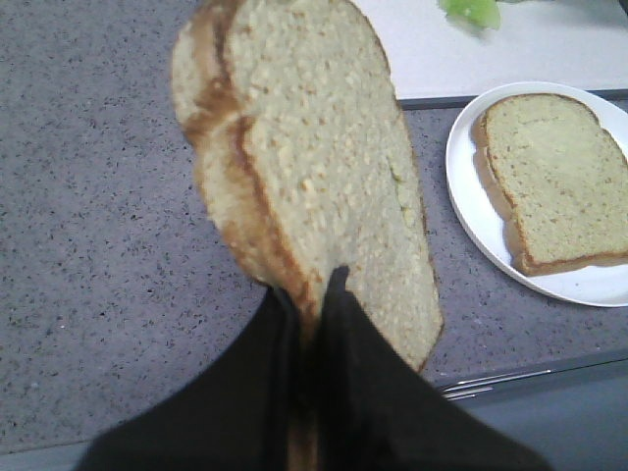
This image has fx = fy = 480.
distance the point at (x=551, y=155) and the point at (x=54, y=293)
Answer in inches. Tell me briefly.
It's about 13.4 in.
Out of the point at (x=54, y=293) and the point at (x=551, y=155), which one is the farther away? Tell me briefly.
My answer is the point at (x=551, y=155).
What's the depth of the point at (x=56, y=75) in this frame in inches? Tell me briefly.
Maybe 14.1 in.
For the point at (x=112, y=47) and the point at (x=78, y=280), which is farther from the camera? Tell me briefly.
The point at (x=112, y=47), it's more distant.
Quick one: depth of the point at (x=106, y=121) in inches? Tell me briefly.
Roughly 13.6 in.
